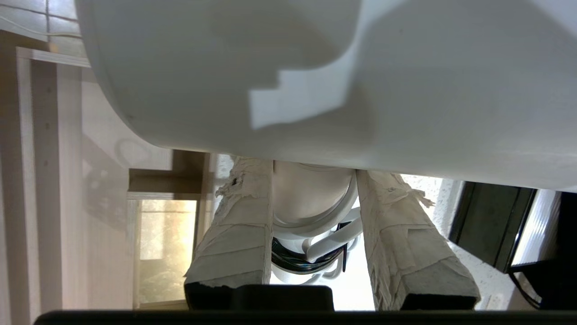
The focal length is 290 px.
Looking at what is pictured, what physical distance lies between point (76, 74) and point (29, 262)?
16.51 inches

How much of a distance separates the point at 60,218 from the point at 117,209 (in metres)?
0.122

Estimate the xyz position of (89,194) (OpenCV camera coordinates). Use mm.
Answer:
(-515, 87, 738)

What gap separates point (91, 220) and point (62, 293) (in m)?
0.188

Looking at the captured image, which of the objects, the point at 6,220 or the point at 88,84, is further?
the point at 88,84

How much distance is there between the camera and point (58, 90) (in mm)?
667

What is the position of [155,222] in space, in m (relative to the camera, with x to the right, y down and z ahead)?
(-0.400, 0.180, 0.853)

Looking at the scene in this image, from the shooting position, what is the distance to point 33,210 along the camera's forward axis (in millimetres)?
597

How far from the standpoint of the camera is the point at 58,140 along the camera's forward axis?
2.247 feet

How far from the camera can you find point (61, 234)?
2.338 ft

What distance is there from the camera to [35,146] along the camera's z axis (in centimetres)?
60.0

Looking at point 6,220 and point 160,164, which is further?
point 160,164

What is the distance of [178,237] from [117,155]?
0.319 metres

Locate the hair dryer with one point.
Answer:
(315, 76)

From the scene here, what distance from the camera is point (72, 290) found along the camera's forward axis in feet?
2.461

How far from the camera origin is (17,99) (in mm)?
539

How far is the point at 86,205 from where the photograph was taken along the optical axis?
0.739 meters
